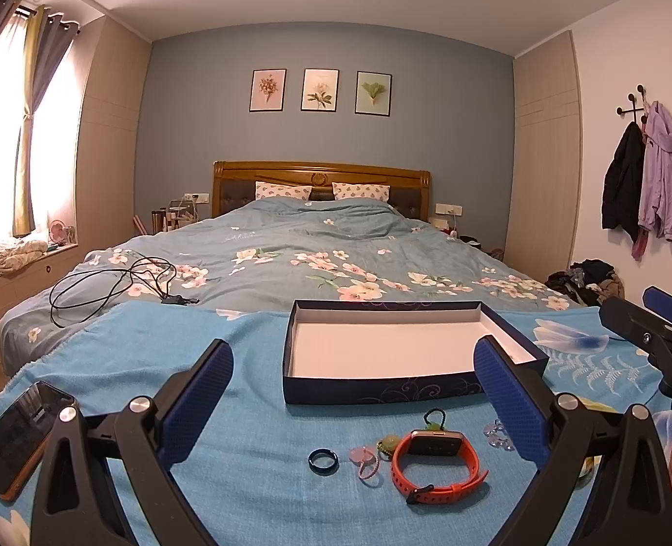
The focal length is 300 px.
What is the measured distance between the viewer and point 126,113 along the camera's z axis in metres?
1.959

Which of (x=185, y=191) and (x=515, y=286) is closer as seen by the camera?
(x=515, y=286)

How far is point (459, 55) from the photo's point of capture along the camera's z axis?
2.041 m

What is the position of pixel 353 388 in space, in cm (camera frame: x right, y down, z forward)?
(1.5, 10.6, 26.1)

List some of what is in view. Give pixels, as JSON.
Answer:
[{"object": "dark ring", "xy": [322, 460]}]

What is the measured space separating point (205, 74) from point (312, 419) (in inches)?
114.11

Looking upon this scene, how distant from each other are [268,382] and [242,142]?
2448 millimetres

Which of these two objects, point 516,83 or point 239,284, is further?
point 516,83

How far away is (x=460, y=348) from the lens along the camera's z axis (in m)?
0.369

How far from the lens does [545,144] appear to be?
182.3 cm

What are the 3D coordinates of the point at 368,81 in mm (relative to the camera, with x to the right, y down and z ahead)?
(253, -1609, 2147)

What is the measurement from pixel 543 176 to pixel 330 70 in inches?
78.18

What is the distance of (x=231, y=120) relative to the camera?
2232 mm

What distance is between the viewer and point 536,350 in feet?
0.993

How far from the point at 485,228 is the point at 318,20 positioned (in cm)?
247.2

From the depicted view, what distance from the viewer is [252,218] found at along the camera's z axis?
68.09 inches

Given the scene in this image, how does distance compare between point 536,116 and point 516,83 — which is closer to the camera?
point 536,116

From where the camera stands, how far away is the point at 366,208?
2.059 metres
